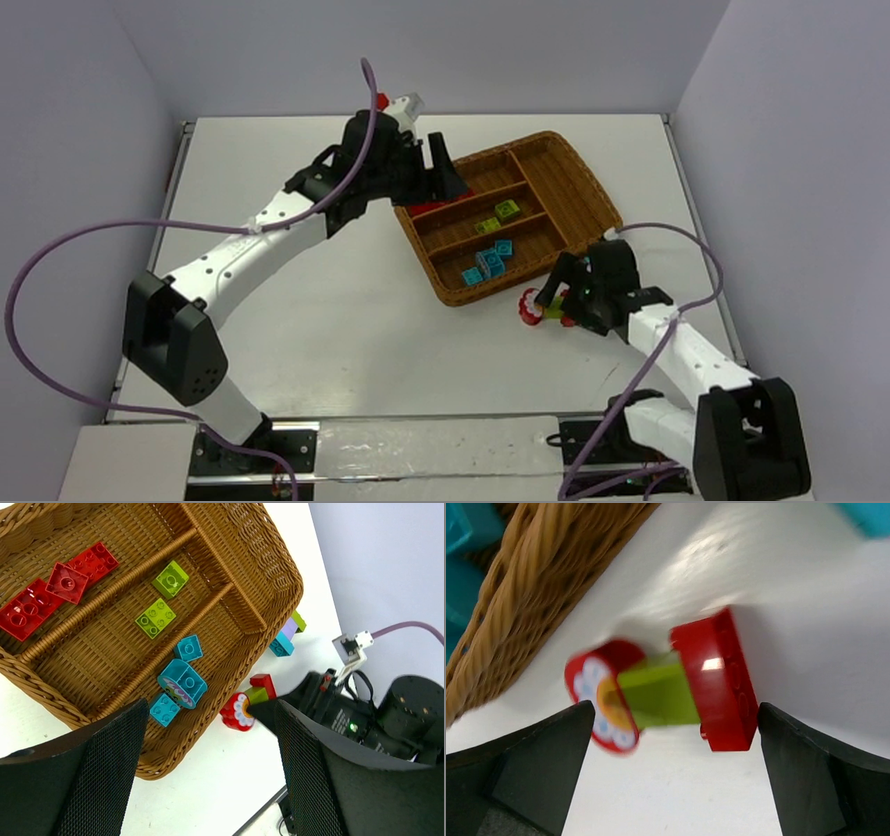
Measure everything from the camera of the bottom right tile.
(1) the red flower disc located at (601,696) less than 0.099 m from the end effector fingertips
Solution: Yes.
(2) the red brick located at (719,680) less than 0.055 m from the end effector fingertips
Solution: Yes.
(3) the green brick located at (660,692) less than 0.025 m from the end effector fingertips
Solution: Yes.
